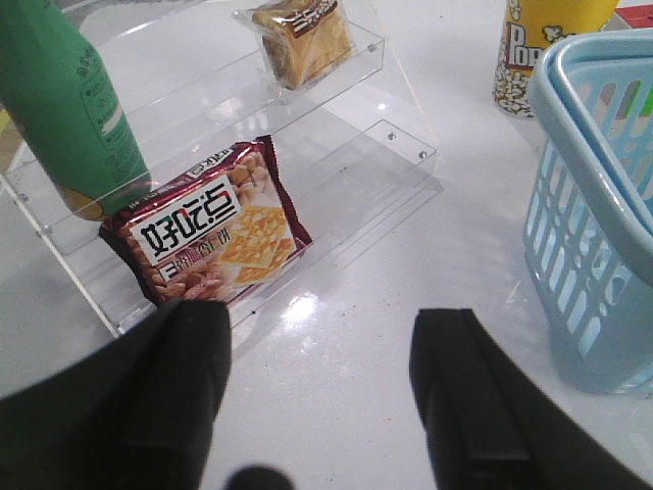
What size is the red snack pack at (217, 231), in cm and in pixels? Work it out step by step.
Actual size ≈ 13.7 cm
Edges: (136, 278), (286, 192)
Size in the image = √((286 - 136)² + (278 - 192)²) = 173 px
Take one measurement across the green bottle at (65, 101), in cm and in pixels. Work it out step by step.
Actual size ≈ 6.4 cm
Edges: (20, 130), (107, 75)
Size in the image = √((107 - 20)² + (130 - 75)²) = 103 px
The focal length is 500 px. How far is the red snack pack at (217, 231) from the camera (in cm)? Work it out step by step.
Distance = focal length × actual size / size in the image = 500 × 13.7 / 173 = 39.6 cm
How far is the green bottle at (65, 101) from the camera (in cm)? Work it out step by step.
Distance = focal length × actual size / size in the image = 500 × 6.4 / 103 = 31.1 cm
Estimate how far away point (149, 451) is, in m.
0.07
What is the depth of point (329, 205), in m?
0.52
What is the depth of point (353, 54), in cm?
48.2
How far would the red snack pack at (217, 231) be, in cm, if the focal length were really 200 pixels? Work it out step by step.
Distance = focal length × actual size / size in the image = 200 × 13.7 / 173 = 15.8 cm
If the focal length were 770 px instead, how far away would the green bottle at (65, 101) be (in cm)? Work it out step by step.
Distance = focal length × actual size / size in the image = 770 × 6.4 / 103 = 47.8 cm
